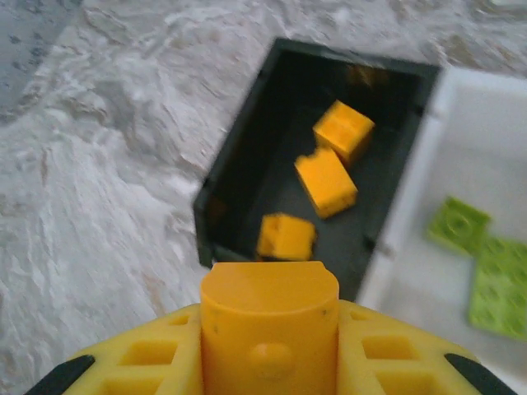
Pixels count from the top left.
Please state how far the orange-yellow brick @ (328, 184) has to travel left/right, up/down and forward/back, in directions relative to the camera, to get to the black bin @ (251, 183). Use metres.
0.06 metres to the left, 0.00 metres up, 0.03 metres forward

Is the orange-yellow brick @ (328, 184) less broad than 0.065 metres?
yes

